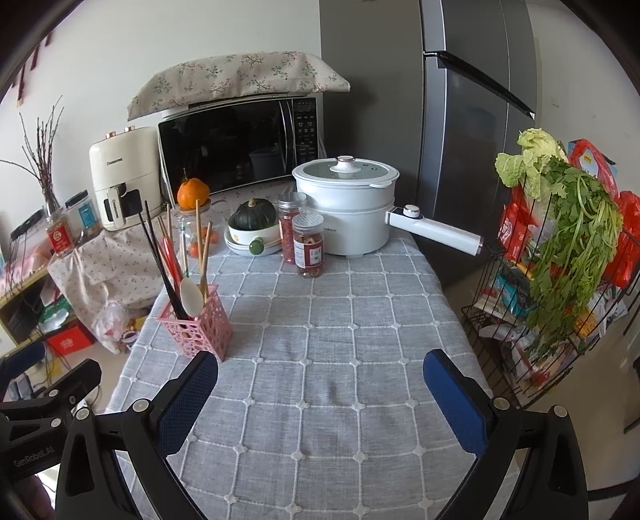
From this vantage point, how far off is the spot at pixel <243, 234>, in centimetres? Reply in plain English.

The spot at pixel <243, 234> lies at roughly 50.9 centimetres from the camera.

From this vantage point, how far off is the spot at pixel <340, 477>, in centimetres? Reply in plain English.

The spot at pixel <340, 477> lies at roughly 21.2 centimetres from the camera.

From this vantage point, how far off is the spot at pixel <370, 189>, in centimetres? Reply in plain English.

The spot at pixel <370, 189> lies at roughly 43.5 centimetres from the camera.

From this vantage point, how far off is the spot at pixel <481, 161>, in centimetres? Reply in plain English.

The spot at pixel <481, 161> lies at roughly 58.5 centimetres from the camera.

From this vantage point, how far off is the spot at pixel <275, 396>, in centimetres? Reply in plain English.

The spot at pixel <275, 396> lies at roughly 30.1 centimetres from the camera.

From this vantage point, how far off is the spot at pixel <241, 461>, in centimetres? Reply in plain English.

The spot at pixel <241, 461> lies at roughly 22.5 centimetres from the camera.

